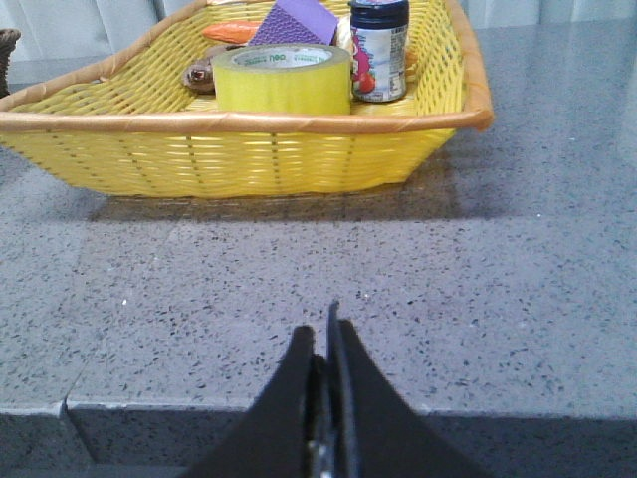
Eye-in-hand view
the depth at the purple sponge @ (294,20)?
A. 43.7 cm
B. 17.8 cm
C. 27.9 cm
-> A. 43.7 cm
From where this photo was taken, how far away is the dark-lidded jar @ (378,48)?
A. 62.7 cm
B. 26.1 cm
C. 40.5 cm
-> C. 40.5 cm
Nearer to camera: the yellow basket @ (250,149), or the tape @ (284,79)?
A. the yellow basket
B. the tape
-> A. the yellow basket
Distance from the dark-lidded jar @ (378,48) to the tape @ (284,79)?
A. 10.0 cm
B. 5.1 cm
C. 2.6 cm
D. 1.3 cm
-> A. 10.0 cm
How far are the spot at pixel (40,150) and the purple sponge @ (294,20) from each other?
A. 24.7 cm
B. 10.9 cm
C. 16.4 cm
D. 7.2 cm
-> A. 24.7 cm
